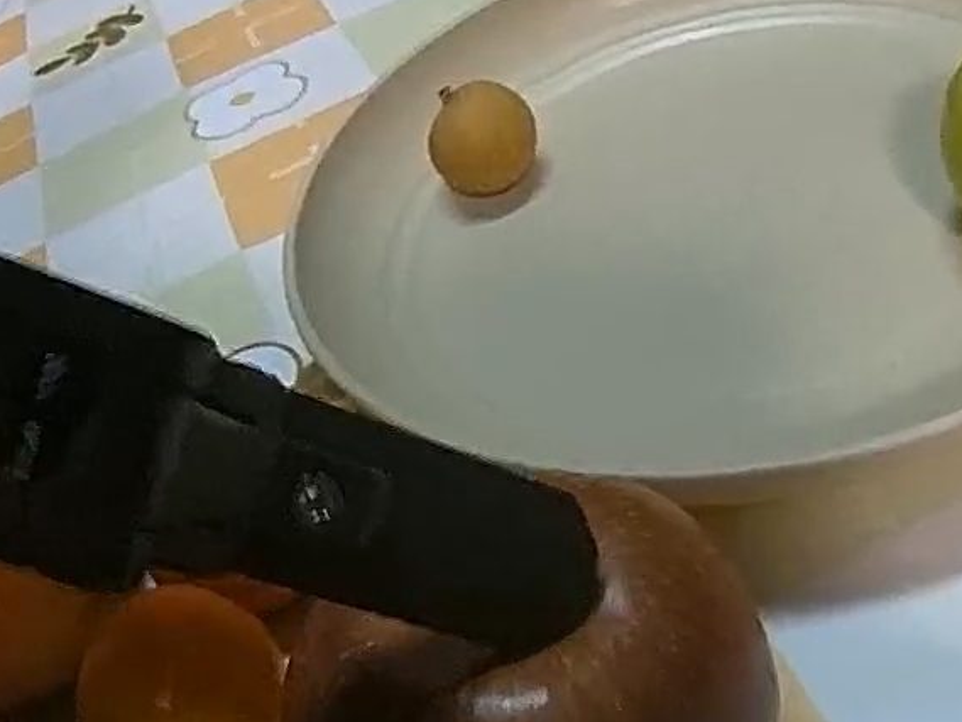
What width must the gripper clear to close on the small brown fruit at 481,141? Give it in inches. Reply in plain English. The breadth of the small brown fruit at 481,141 is about 1.0 inches.
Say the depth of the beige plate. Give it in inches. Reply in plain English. The beige plate lies at roughly 10.0 inches from the camera.
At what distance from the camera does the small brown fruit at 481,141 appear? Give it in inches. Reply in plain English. The small brown fruit at 481,141 is at a depth of 11.2 inches.
